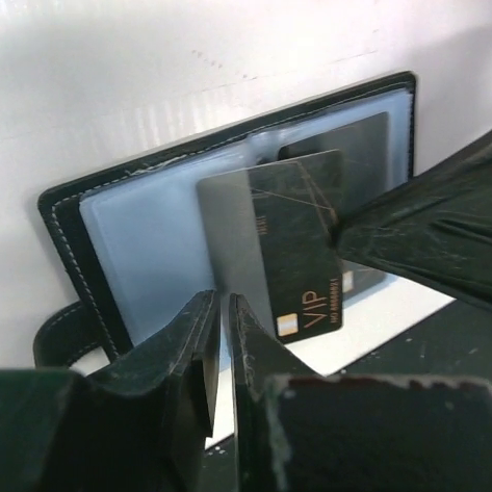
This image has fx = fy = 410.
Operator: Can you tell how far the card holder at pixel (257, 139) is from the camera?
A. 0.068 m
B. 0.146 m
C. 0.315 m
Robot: B. 0.146 m
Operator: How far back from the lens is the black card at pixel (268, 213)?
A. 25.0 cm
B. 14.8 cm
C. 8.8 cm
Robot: B. 14.8 cm
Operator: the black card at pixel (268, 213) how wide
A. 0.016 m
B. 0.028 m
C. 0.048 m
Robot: C. 0.048 m
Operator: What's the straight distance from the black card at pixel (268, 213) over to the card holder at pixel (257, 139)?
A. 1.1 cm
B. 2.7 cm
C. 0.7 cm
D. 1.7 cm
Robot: B. 2.7 cm
